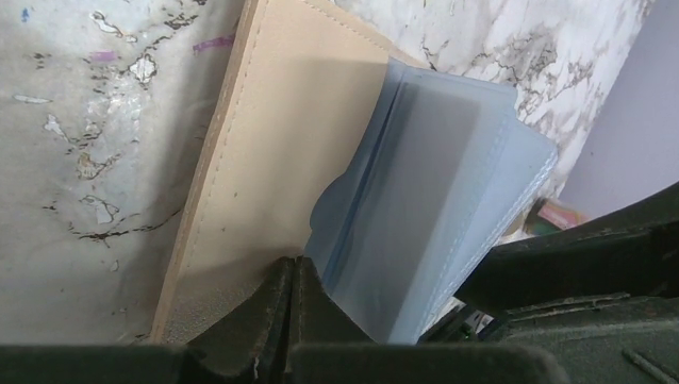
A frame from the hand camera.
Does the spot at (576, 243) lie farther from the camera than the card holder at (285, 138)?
yes
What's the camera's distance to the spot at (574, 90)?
39.3 cm
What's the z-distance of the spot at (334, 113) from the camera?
12.8 cm
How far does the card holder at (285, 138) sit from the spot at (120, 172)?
4.2 cm
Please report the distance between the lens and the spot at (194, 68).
9.4 cm
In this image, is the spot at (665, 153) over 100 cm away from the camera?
no
